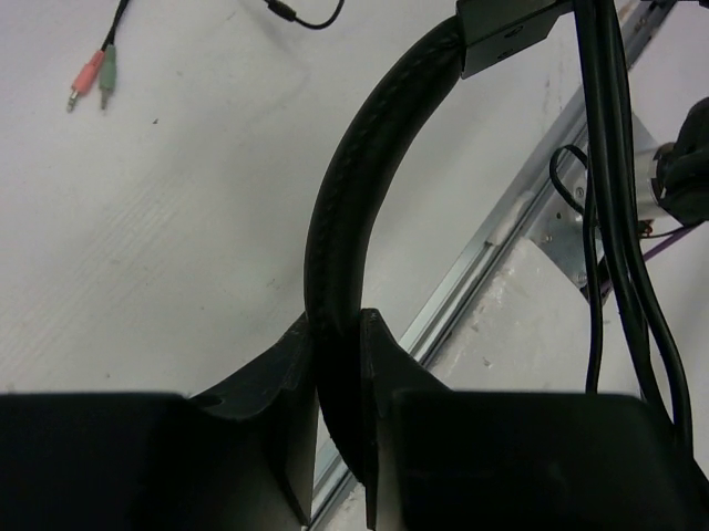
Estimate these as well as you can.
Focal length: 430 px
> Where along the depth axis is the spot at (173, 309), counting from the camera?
31.2 cm
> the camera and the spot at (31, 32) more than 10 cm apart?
yes
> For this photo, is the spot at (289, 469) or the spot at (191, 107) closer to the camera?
the spot at (289, 469)
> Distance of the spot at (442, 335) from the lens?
39.2 cm
